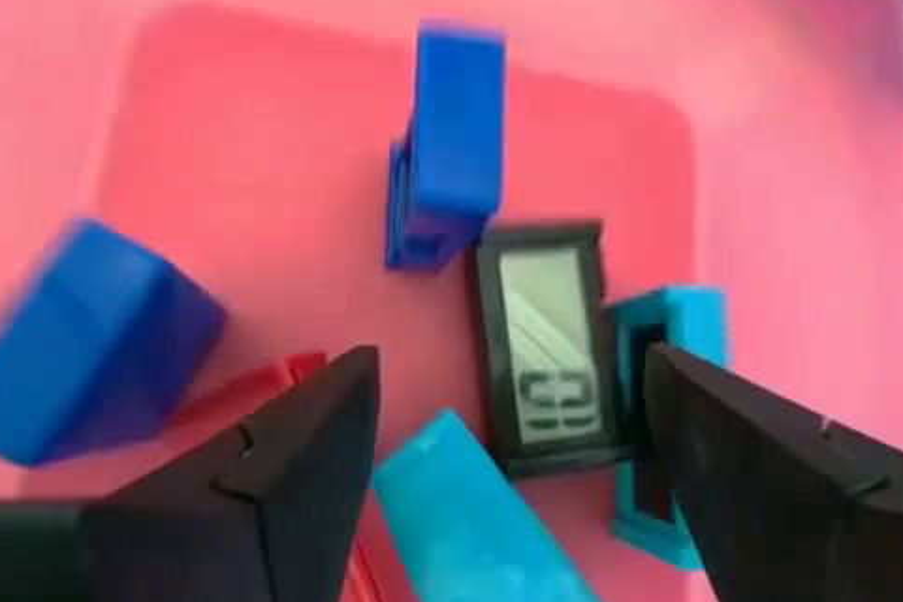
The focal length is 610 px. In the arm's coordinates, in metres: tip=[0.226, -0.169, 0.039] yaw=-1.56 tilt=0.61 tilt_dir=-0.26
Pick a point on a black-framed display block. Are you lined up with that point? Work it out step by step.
Black-framed display block: at (544, 365)
Where the gripper would land if lowered vertically: (463, 382)
Gap right in the picture ~ 0.018 m
Gap up in the picture ~ 0.004 m
Picture right, in the arm's axes = (cos(yaw), sin(yaw)) = (cos(-1.56), sin(-1.56)) = (0.011, -1.000)
Picture up, in the arm's axes = (-sin(yaw), cos(yaw)) = (1.000, 0.011)
Move = gap right * picture right + gap up * picture up = 0.018 * (0.011, -1.000) + 0.004 * (1.000, 0.011) = (0.004, -0.018) m
New position = tip + move = (0.226, -0.169) + (0.004, -0.018) = (0.230, -0.187) m
Length of the move = sqrt(0.004**2 + (-0.018)**2) = 0.018 m
Lined up (within 0.02 m)? 0.018 < 0.02, so yes
